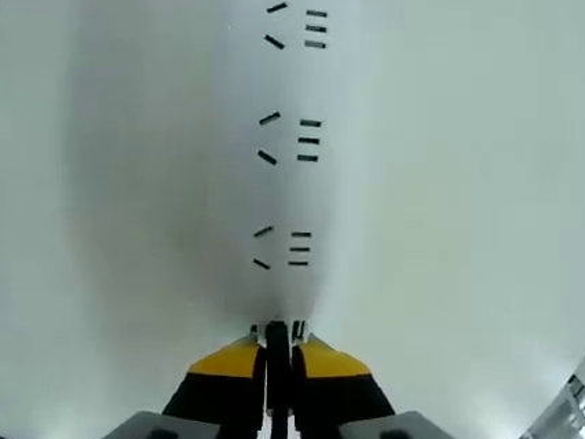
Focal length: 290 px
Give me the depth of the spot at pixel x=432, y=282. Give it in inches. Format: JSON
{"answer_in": 5.2}

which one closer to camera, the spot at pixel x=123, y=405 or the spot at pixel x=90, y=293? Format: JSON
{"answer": "spot at pixel x=90, y=293"}

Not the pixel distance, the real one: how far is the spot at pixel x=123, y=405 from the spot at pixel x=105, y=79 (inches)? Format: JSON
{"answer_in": 7.6}

